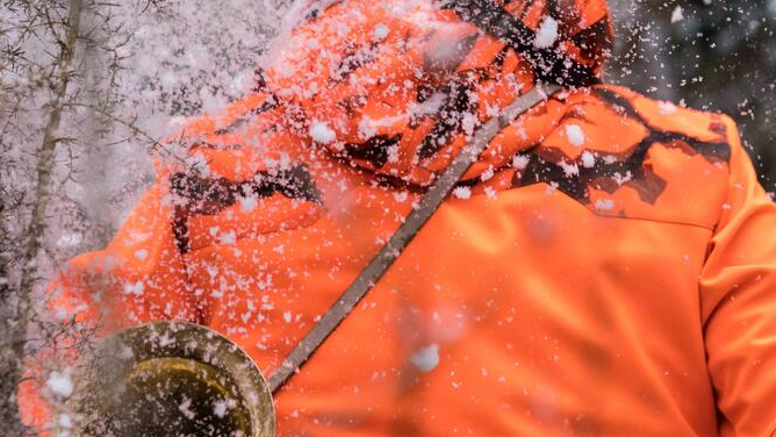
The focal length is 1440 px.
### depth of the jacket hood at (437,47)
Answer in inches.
41.5 inches, roughly.

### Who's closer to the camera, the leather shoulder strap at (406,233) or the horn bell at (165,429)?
Looks like the horn bell.

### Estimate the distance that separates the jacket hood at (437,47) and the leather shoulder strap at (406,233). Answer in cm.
Estimated: 13.9 centimetres.

